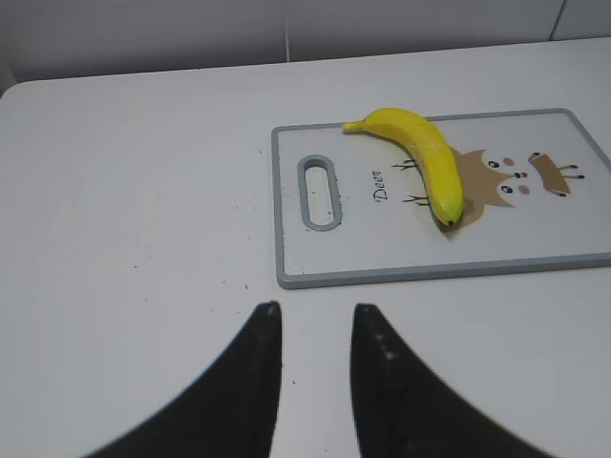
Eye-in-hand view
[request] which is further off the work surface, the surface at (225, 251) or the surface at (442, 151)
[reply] the surface at (442, 151)
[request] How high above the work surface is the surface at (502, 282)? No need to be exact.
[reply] approx. 0.00m
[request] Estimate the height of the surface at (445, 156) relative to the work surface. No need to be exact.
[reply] approx. 0.04m
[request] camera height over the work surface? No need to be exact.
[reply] approx. 0.35m
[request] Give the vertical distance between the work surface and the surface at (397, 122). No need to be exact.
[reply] approx. 0.03m
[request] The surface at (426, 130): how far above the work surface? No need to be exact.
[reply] approx. 0.04m
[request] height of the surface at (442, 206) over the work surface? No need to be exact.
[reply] approx. 0.03m
